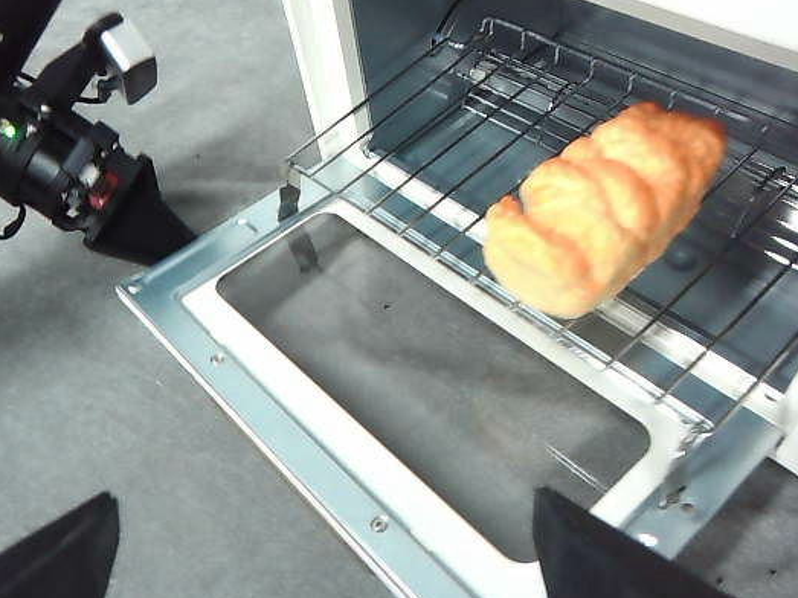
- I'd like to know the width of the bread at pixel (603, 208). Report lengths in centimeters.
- Roughly 5.7 centimeters
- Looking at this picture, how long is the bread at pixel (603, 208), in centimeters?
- Roughly 10.8 centimeters
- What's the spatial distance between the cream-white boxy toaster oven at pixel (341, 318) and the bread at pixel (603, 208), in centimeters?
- Roughly 18.4 centimeters
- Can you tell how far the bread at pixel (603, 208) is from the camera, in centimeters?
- Roughly 26.4 centimeters
